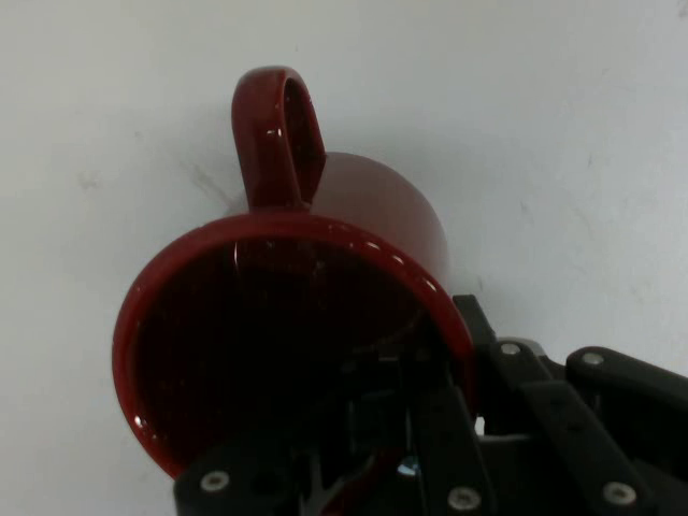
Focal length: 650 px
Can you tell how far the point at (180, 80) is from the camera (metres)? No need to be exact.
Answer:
Estimated at 0.28 m.
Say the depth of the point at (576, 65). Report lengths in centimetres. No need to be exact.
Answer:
I'd estimate 25 cm.
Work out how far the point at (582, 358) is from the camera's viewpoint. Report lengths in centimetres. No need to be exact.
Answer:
The depth is 15 cm.
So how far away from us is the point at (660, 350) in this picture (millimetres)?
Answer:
Maybe 261 mm.
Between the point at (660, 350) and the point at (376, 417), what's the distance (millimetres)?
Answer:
My estimate is 167 mm.
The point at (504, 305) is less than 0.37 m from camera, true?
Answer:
yes
